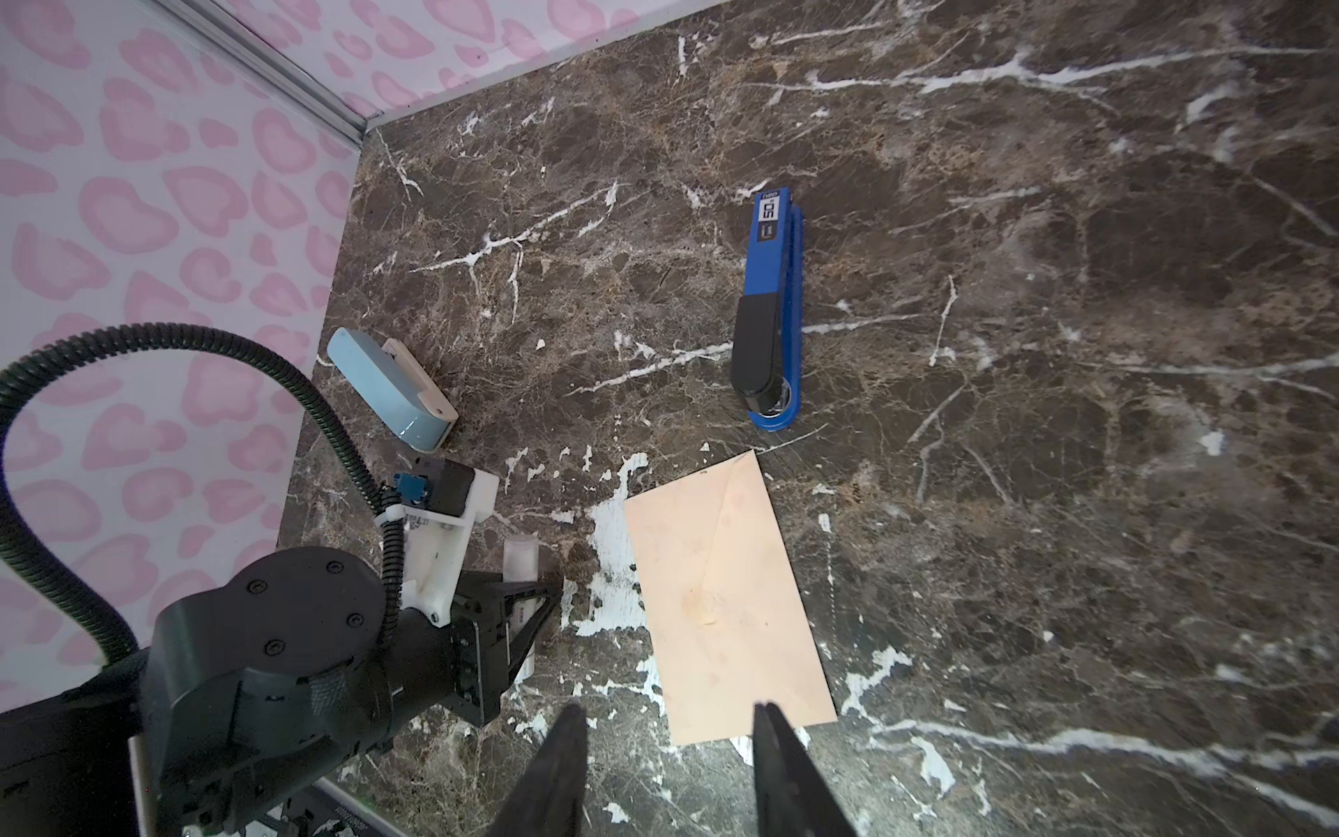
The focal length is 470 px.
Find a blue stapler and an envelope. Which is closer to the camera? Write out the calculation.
Blue stapler: at (383, 370), depth ≈ 44.3 cm
Envelope: at (732, 640), depth ≈ 31.0 cm
Compare the depths: 31.0 < 44.3
Closer: envelope
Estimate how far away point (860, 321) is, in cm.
31.3
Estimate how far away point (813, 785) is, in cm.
7.1
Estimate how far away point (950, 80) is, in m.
0.313
